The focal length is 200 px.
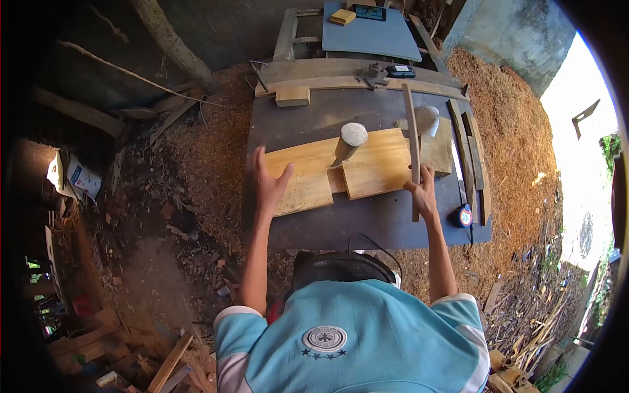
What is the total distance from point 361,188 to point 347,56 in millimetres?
605

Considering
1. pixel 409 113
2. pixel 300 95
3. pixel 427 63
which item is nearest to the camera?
pixel 409 113

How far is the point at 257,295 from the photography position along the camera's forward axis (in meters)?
0.348

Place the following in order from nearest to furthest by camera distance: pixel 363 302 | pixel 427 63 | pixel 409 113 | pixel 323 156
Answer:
pixel 363 302, pixel 409 113, pixel 323 156, pixel 427 63

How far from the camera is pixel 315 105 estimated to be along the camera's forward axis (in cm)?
56.6

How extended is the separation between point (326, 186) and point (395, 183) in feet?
0.578

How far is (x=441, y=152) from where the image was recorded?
48.9 cm

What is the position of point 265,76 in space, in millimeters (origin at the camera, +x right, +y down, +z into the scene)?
(-189, -450, 594)

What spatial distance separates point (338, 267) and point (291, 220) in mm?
187

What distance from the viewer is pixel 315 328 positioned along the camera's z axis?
23.3 cm

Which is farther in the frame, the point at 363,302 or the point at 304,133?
the point at 304,133

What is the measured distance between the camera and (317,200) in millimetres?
475

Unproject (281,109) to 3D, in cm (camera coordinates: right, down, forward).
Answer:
(-11.5, -28.8, 56.9)

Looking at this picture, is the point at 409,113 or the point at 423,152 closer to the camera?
the point at 409,113

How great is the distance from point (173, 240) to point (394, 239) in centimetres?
158.2

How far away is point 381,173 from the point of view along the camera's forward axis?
481mm

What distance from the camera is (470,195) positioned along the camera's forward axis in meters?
0.500

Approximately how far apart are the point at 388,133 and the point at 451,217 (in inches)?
12.54

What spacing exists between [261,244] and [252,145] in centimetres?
31.7

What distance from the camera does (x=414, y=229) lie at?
0.513m

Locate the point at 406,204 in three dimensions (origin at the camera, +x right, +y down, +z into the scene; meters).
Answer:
(0.245, 0.004, 0.524)

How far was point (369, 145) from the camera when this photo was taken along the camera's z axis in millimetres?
488

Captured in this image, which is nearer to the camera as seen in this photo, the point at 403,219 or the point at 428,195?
the point at 428,195
